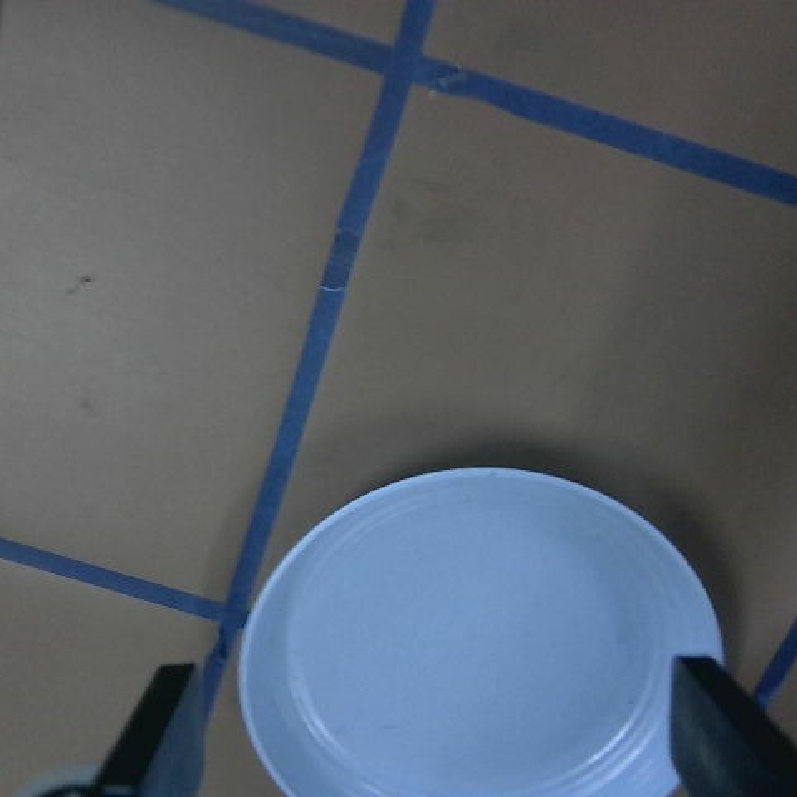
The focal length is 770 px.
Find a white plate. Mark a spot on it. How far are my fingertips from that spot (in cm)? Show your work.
Where the fingertips would meet: pixel (432, 681), depth ≈ 16.0 cm
White plate: pixel (472, 635), depth ≈ 33.8 cm
Forward = object depth − fingertip depth = 33.8 − 16.0 = 17.8 cm
Right of the fingertips ≈ 3.0 cm
Down from the fingertips ≈ 4.6 cm
Distance = √(forward² + right² + down²) = √(17.8² + 3.0² + 4.6²) = 18.6 cm
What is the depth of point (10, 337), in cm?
30.6
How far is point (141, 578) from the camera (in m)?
0.337
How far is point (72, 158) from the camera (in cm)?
28.4
